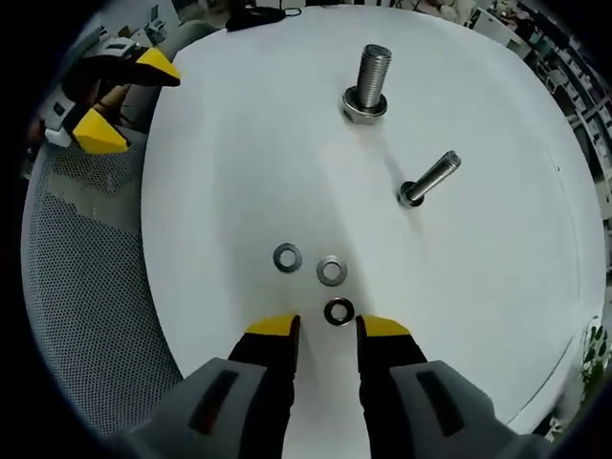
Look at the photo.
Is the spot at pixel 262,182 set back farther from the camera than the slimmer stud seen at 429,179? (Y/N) Y
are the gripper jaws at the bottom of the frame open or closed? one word Open
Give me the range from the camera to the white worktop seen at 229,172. 14.4 centimeters
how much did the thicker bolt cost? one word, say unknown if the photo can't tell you Unknown
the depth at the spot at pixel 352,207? 13.6 centimeters
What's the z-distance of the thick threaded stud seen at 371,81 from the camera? 10.6 centimeters
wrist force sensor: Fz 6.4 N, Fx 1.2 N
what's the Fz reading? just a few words 6.4 N
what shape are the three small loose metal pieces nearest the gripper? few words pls flat round rings
